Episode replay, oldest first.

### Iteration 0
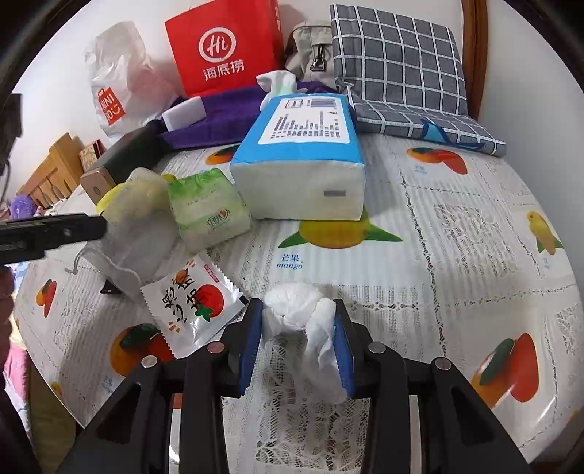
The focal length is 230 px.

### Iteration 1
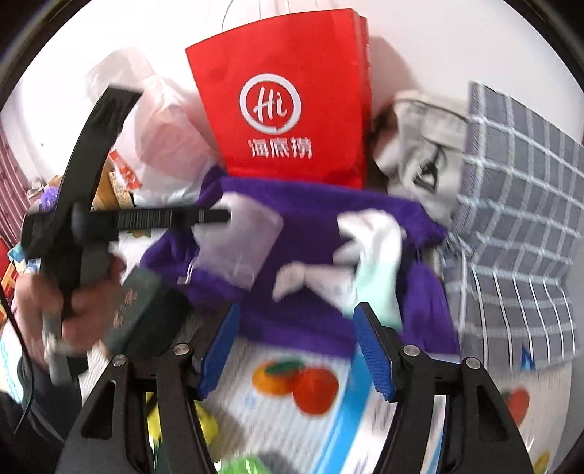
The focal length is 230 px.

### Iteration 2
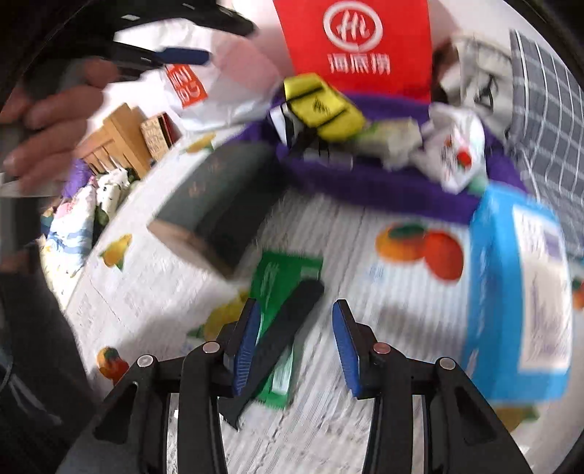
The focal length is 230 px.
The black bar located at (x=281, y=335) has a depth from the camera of 16 centimetres.
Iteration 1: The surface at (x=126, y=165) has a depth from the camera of 28 centimetres.
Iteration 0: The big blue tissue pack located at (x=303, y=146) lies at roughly 14 centimetres from the camera.
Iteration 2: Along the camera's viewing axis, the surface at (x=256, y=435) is 12 centimetres out.
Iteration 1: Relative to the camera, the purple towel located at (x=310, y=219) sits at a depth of 31 centimetres.
